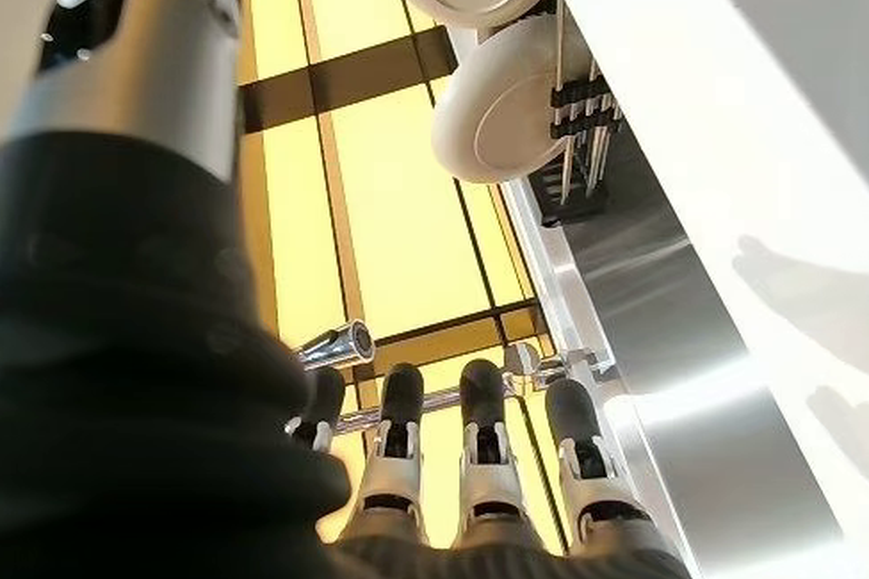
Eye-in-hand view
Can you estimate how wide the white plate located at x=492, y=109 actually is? I'd estimate 10.8 centimeters.
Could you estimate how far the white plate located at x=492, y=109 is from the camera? Close to 52.2 centimeters.
